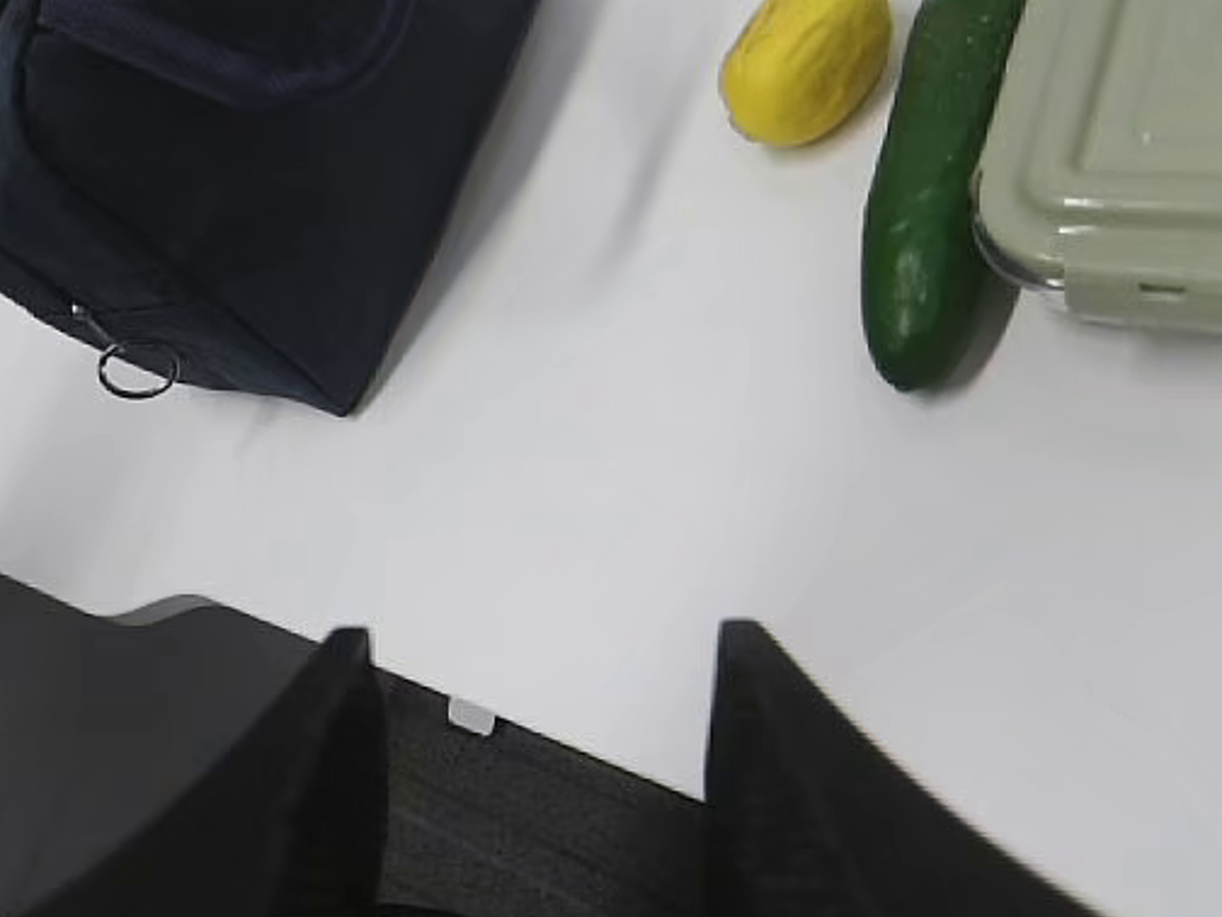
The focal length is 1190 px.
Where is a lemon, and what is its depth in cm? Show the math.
Pixel: (808, 57)
Edges: (754, 15), (869, 91)
Size in pixels = sqrt((869 - 754)^2 + (91 - 15)^2) = 138 px
Physical size ≈ 4.8 cm
Depth = focal length * physical size / size in pixels = 1190 * 4.8 / 138 = 41.4 cm
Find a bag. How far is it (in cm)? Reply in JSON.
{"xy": [192, 134], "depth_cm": 39.5}
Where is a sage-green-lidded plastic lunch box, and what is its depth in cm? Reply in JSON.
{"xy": [1148, 178], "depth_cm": 29.7}
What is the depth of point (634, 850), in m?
1.21
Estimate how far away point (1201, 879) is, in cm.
28.5
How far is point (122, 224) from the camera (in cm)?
39.8
